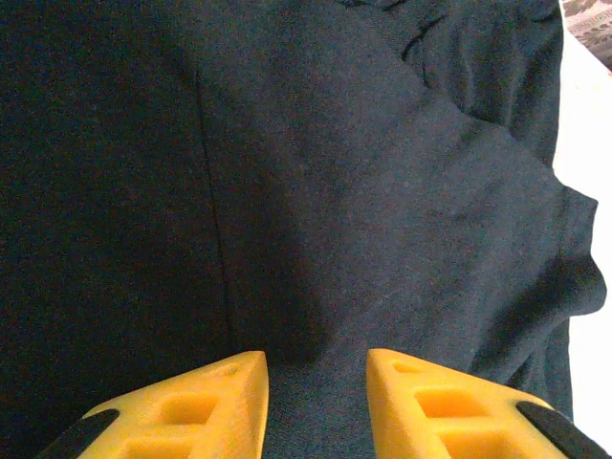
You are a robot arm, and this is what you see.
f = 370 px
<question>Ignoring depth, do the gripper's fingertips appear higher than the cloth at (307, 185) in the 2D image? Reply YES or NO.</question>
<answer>NO</answer>
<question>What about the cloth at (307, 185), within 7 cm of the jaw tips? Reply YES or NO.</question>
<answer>YES</answer>
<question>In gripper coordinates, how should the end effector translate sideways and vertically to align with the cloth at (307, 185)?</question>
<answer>0.3 cm to the left and 3.3 cm up</answer>
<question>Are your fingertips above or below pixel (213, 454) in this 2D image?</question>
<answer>above</answer>
